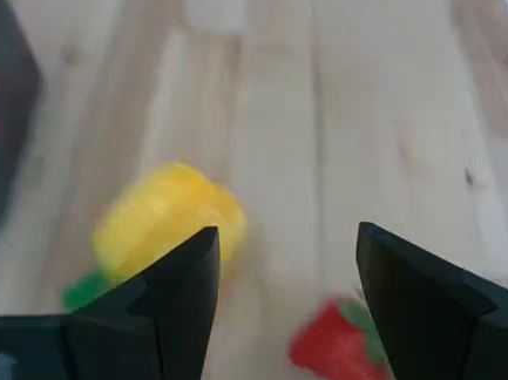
Operator: Someone sees this photo reflected in a mirror. Which half, right or left, should they look at to find the strawberry @ <336, 338>?
Robot: left
Operator: If a box is put right beside the lemon @ <171, 221> on its right-hand side in the picture, is it horizontally closer to the strawberry @ <336, 338> than the lemon @ <171, 221> is?
Robot: yes
Operator: When handing tools across in bottom-to-top image order, which of the strawberry @ <336, 338> or the lemon @ <171, 221> passes over first?
Robot: the strawberry
